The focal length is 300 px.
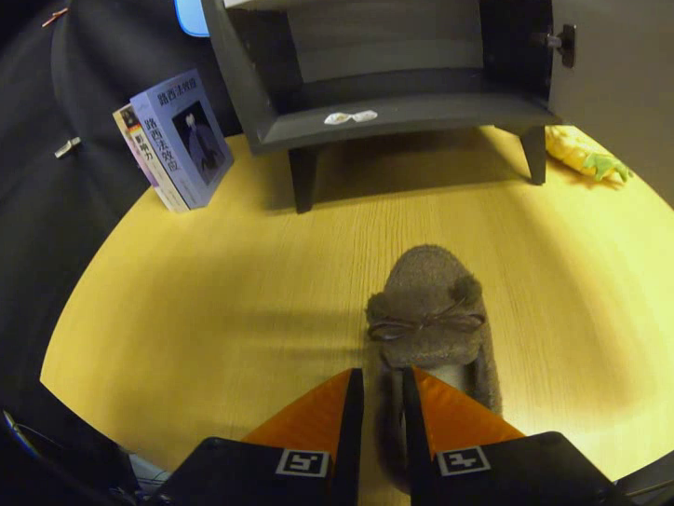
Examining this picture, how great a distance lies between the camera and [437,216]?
345mm

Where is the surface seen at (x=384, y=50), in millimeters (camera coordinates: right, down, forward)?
(65, -402, 415)

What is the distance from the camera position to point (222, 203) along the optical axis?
1.535 feet

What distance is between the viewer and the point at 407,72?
0.428m

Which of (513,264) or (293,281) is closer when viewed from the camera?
(513,264)

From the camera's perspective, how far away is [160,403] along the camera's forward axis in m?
0.241

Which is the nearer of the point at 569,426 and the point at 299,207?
the point at 569,426

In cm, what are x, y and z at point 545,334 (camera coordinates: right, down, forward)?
(18.0, 8.5, 21.5)

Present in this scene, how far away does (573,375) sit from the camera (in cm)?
18.0

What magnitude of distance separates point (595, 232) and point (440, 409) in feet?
1.086

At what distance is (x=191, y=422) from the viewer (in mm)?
226

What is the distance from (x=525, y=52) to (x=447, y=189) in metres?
0.251

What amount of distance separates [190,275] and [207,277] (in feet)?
0.101

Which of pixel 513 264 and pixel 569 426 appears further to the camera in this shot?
pixel 513 264

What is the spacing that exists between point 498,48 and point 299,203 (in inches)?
16.45

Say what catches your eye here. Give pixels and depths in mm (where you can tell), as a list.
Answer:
- yellow-green plush toy [586, 155]: 290 mm
- small white scrap [343, 117]: 302 mm
- slipper [433, 318]
- wooden tabletop [199, 318]: 312 mm

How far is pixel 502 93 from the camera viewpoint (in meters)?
0.302

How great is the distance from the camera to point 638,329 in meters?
0.178
